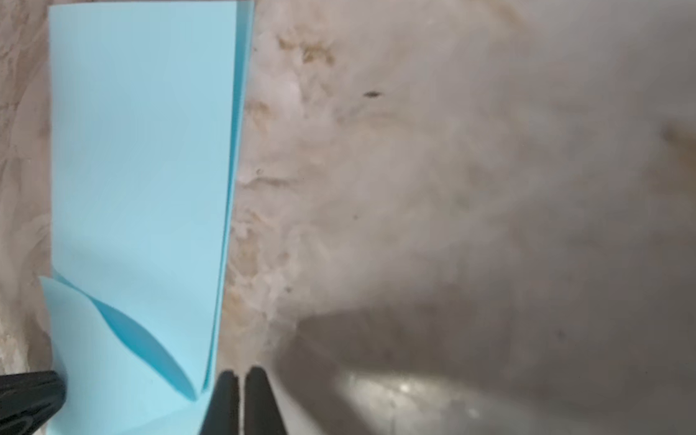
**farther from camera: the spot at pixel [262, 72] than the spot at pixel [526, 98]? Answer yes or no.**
yes

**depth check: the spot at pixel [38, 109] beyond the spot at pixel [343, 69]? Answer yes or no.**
yes

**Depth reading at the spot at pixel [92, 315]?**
151 mm

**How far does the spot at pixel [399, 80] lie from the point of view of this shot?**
82 mm

